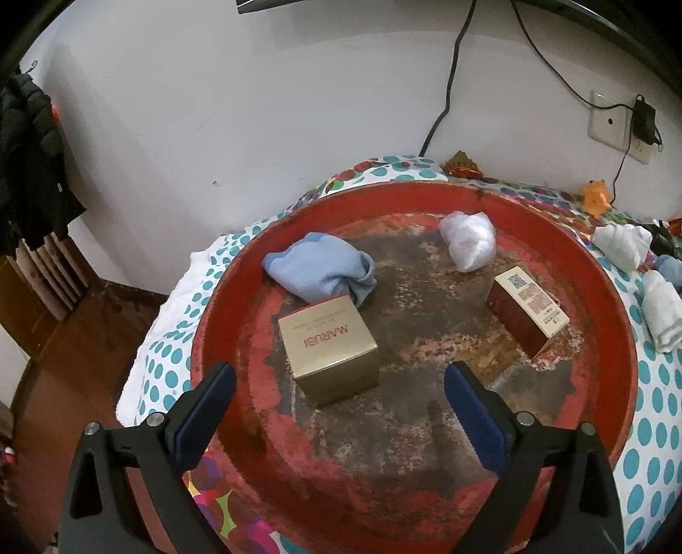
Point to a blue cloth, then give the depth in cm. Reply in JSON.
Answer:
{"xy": [320, 270], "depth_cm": 17.5}

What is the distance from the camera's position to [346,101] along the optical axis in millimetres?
334

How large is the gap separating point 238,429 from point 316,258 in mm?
127

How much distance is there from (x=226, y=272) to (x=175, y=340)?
0.225 meters

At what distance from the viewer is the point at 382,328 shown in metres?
0.184

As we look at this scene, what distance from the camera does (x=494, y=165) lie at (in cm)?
33.5

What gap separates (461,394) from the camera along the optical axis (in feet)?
0.286

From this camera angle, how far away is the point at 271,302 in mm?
217

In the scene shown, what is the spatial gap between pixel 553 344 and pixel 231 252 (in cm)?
55.9

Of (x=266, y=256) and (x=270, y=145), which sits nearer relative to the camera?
(x=266, y=256)

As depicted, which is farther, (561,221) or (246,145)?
(246,145)

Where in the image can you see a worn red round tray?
(614,341)

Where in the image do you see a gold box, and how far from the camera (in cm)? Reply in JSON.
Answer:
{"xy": [328, 349], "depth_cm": 12.8}

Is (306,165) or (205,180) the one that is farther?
(205,180)

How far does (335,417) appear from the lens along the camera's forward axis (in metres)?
0.143

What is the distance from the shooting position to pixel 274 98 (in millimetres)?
352

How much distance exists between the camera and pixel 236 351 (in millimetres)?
184

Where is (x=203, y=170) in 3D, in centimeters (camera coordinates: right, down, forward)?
(-31.1, -27.2, 49.8)

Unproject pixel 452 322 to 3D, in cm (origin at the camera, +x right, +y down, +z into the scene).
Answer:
(8.2, 2.4, 17.8)

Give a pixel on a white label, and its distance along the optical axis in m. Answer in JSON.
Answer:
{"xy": [529, 311], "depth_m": 0.139}

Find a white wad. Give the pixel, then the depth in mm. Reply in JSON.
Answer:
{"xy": [469, 240], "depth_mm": 189}

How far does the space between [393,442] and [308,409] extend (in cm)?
5.5
